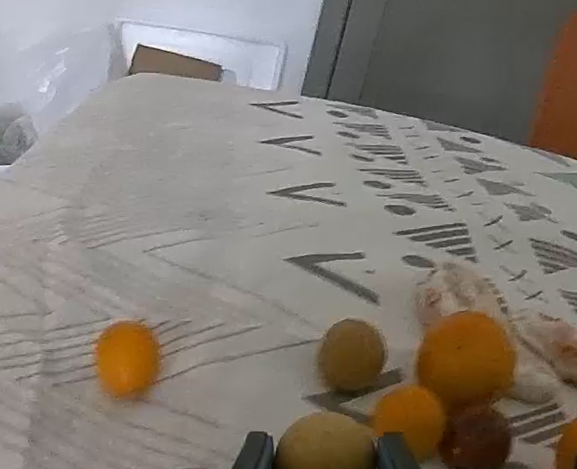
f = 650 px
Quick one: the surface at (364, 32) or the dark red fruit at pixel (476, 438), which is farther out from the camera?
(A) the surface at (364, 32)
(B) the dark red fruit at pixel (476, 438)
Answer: (A) the surface at (364, 32)
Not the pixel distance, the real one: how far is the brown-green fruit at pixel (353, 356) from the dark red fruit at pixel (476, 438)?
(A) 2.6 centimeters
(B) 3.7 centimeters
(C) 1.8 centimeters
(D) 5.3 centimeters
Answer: (D) 5.3 centimeters
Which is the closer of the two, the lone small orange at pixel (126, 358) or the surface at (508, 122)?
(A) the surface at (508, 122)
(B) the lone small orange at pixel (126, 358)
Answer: (B) the lone small orange at pixel (126, 358)
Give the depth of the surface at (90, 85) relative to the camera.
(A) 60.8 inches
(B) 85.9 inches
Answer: (A) 60.8 inches
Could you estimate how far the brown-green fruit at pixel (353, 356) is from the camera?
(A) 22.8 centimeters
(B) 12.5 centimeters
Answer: (A) 22.8 centimeters
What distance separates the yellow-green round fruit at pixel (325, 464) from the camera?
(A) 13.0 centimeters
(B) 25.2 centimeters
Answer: (A) 13.0 centimeters
